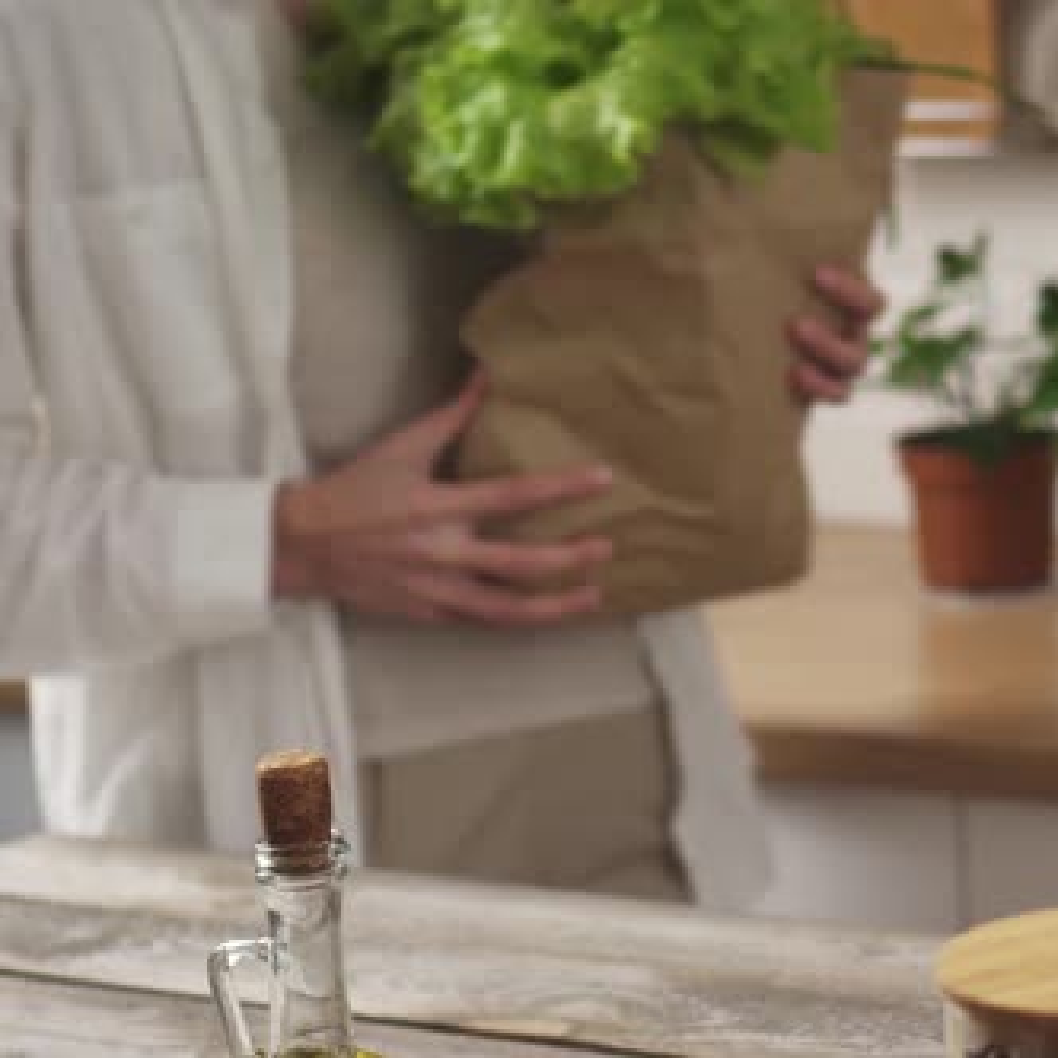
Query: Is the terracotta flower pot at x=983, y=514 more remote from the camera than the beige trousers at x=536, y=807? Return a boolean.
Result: True
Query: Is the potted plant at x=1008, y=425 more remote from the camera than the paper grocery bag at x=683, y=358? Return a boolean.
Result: True
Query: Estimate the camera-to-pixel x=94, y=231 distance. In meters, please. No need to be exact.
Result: 2.7
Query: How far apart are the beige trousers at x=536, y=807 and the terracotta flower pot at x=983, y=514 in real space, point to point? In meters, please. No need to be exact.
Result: 0.6
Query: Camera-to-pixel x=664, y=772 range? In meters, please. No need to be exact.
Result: 3.0
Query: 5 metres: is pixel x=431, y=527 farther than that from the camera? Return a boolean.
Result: False
